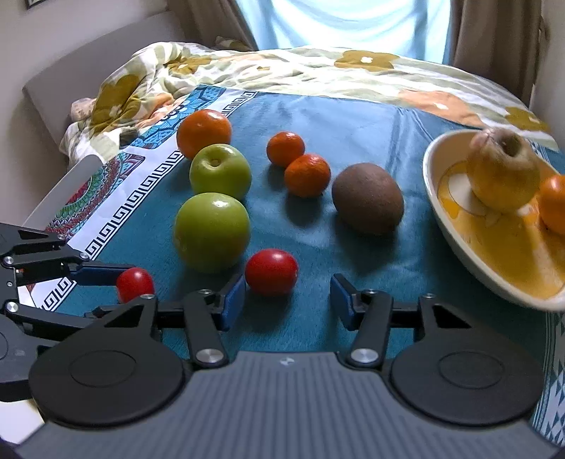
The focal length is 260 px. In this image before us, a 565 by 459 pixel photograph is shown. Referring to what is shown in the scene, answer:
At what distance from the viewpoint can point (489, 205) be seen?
0.569ft

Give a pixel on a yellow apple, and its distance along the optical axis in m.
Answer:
(503, 175), 0.147 m

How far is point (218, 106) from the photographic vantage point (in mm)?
383

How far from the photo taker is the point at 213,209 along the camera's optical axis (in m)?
0.164

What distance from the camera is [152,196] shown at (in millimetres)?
257

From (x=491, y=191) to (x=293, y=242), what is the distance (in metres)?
0.166

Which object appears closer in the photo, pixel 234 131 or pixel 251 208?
pixel 251 208

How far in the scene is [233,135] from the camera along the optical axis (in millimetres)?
315

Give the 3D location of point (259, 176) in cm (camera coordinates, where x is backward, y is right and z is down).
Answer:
(-25.4, -2.6, -4.0)

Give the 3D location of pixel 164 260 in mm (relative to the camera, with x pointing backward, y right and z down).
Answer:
(-201, -101, 37)

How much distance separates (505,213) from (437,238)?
87mm

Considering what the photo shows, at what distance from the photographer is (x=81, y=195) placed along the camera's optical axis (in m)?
0.275

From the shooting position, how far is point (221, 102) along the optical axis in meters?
0.394

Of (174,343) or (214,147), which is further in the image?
(214,147)

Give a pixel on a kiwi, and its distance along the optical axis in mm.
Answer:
[367,198], 176 mm

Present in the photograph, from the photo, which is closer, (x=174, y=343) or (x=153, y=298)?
(x=153, y=298)

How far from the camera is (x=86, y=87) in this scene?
884 mm

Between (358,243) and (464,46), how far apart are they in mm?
1424

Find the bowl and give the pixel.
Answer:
[456,233]

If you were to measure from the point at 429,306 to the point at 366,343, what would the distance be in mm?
32
